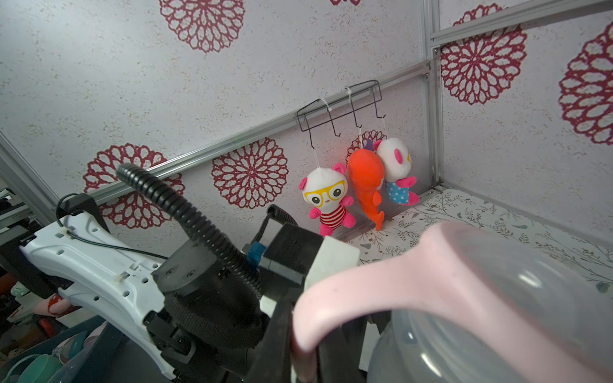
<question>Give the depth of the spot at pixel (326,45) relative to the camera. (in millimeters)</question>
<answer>542 millimeters</answer>
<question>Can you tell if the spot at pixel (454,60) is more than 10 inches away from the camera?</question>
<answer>Yes</answer>
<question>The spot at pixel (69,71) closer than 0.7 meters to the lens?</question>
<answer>Yes</answer>
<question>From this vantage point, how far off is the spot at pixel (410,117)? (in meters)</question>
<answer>0.68 meters</answer>
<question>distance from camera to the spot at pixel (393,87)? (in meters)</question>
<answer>0.63 meters</answer>
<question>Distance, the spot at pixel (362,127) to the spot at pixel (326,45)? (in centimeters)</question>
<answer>23 centimeters</answer>
